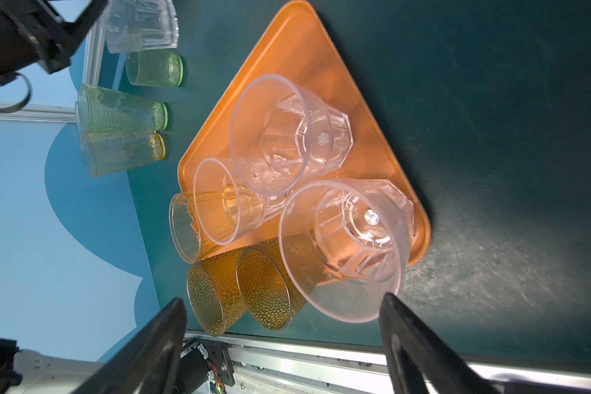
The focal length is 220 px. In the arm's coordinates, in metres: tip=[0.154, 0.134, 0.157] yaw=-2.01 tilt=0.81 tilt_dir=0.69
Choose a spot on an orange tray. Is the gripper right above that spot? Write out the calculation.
Orange tray: at (294, 51)
Spot straight below the gripper: (384, 223)
Offset right in the image ≈ -0.109 m
Offset up in the image ≈ 0.162 m
Image right, in the arm's axes = (cos(yaw), sin(yaw)) = (cos(-2.01), sin(-2.01)) = (-0.425, -0.905)
Image up, in the arm's axes = (-sin(yaw), cos(yaw)) = (0.905, -0.425)
Move = offset right · image right + offset up · image up = -0.109 · (-0.425, -0.905) + 0.162 · (0.905, -0.425) = (0.193, 0.030) m
New position = tip + move = (0.154, 0.134) + (0.193, 0.030) = (0.347, 0.164) m
Length of the move = √(0.193² + 0.030²) = 0.195 m
Lined up (within 0.02 m)? 0.195 ≥ 0.02, so no
